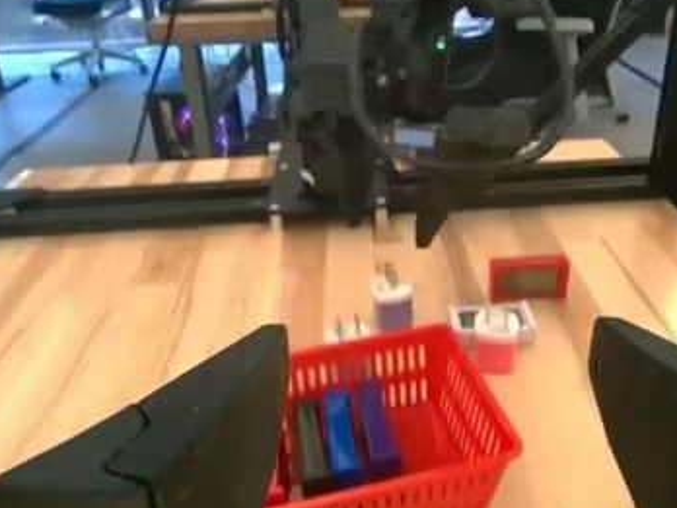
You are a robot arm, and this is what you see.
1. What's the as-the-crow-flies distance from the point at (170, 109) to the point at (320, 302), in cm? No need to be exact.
213 cm
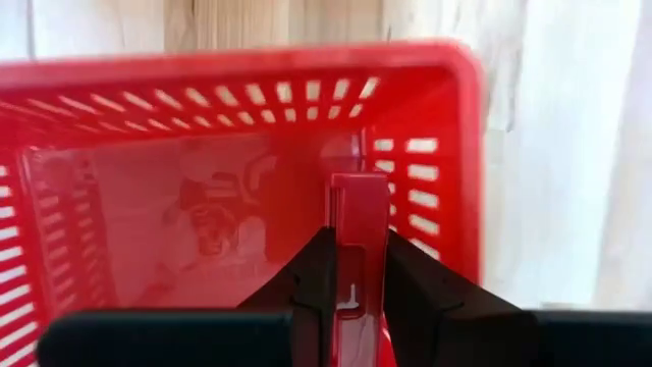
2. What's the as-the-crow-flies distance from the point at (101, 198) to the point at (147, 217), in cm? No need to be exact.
2 cm
